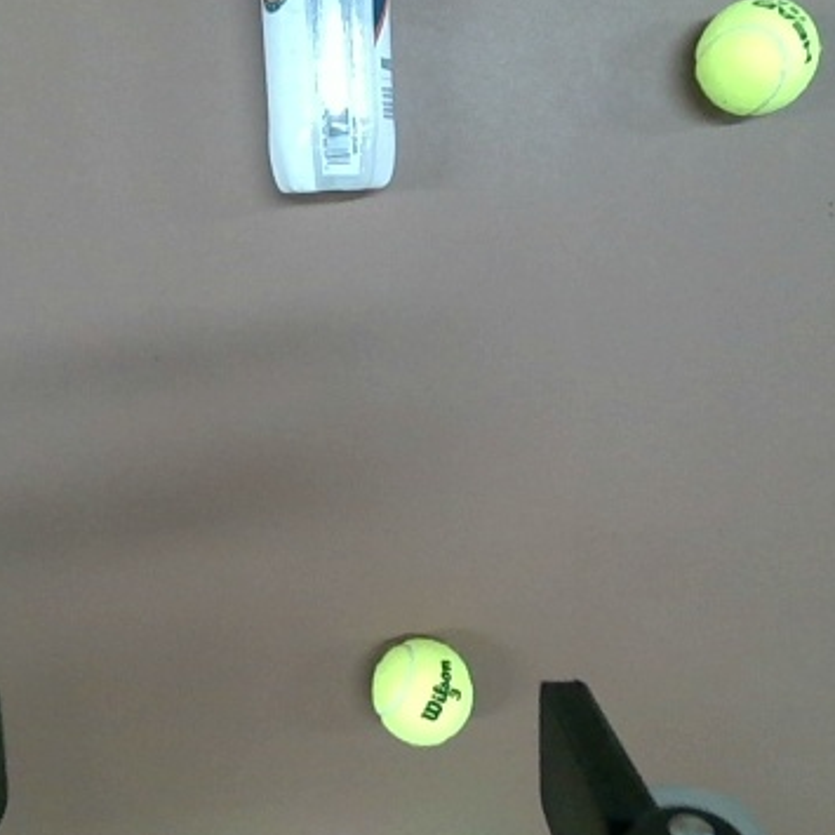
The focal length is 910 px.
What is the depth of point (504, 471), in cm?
62.2
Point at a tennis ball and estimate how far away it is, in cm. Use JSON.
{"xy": [758, 45], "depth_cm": 51.2}
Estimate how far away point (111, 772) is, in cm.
67.6
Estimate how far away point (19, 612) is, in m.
0.652
